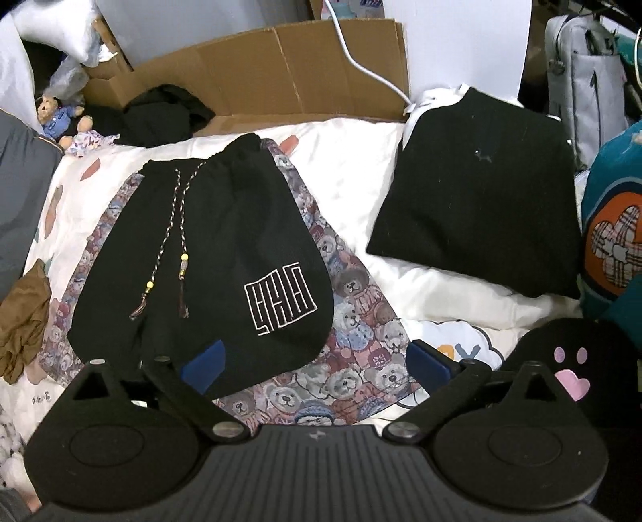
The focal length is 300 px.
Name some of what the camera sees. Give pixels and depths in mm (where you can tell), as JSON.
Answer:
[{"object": "brown garment", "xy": [24, 317]}, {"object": "folded black garment", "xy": [474, 193], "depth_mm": 306}, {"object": "teal cushion", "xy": [614, 241]}, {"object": "bear-print cloth", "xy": [353, 305], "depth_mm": 336}]

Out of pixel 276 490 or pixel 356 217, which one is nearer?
pixel 276 490

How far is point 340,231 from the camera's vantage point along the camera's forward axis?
395 millimetres

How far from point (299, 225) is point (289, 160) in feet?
0.502

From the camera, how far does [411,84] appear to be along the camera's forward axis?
42.8cm

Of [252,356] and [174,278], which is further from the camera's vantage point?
[174,278]

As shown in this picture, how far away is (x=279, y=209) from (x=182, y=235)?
165mm

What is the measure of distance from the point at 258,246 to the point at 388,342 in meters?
0.209

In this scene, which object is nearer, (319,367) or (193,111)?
(319,367)

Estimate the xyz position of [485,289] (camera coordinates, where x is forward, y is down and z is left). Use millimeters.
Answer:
(308, 21, -192)

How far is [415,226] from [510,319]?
0.162 m

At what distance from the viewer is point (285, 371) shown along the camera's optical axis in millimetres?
323

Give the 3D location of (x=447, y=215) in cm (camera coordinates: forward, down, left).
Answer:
(31.6, -6.4, -14.6)

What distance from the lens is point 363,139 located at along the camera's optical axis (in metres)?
0.466

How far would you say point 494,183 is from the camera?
0.977ft

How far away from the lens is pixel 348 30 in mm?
364

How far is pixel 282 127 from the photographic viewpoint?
1.797 ft

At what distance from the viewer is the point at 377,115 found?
51.7 cm
